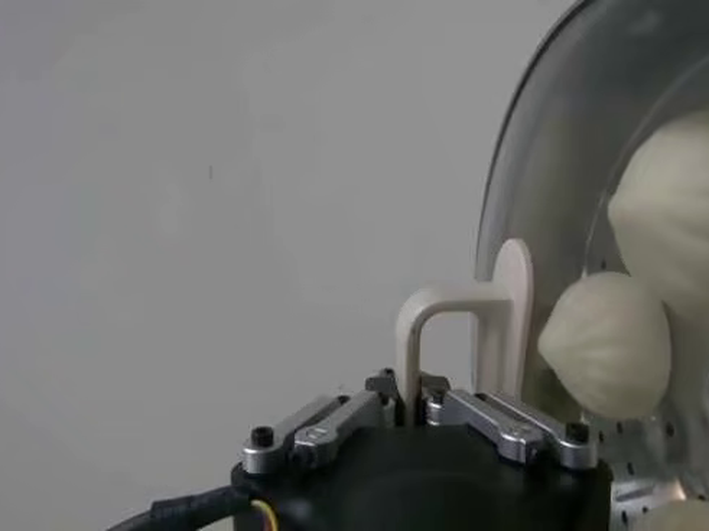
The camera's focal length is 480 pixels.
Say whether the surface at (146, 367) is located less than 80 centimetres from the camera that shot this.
yes
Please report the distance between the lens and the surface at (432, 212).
49.7 centimetres
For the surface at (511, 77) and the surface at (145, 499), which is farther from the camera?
the surface at (145, 499)
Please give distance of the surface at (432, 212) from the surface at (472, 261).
6.8 centimetres
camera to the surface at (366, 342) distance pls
51.6 centimetres
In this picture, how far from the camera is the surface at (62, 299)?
53.6 centimetres
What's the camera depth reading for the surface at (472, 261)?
50.1 centimetres
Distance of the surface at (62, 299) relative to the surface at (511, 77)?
53.6 centimetres
